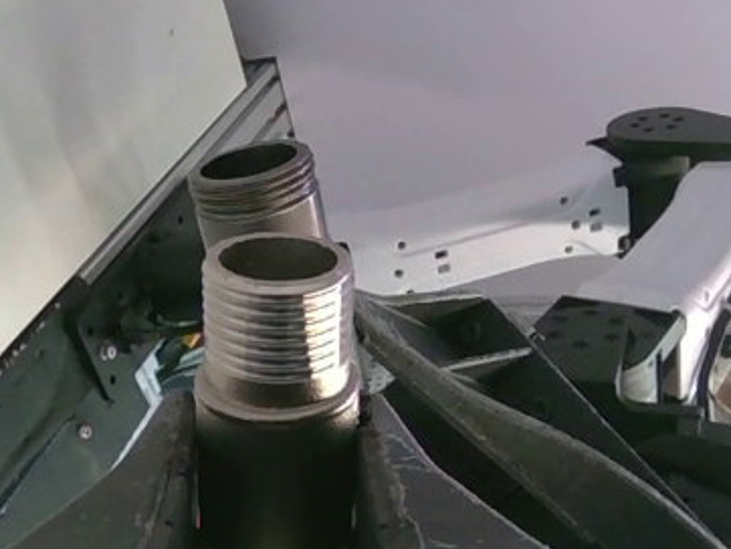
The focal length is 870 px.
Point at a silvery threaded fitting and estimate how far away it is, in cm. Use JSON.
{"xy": [277, 376], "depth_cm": 11.5}
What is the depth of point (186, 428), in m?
0.121
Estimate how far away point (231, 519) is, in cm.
11.9
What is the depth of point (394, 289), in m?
0.554
